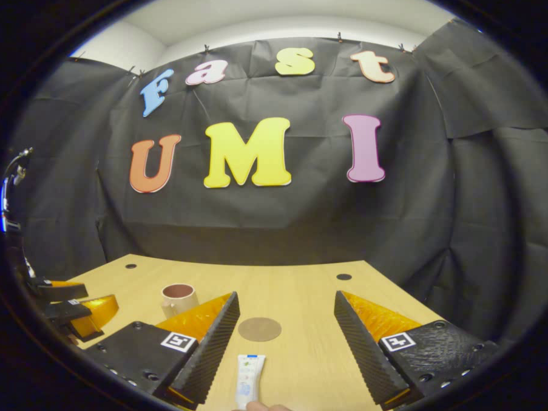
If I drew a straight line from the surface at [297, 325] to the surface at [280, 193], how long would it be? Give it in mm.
The distance is about 508 millimeters.
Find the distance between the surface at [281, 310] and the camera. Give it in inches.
Depth: 16.2 inches.
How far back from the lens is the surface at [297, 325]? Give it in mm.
About 346 millimeters.
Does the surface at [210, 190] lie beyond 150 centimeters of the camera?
No.
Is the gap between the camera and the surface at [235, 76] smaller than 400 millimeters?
No.
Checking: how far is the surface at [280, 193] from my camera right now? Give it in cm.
Looks like 71.9 centimeters.
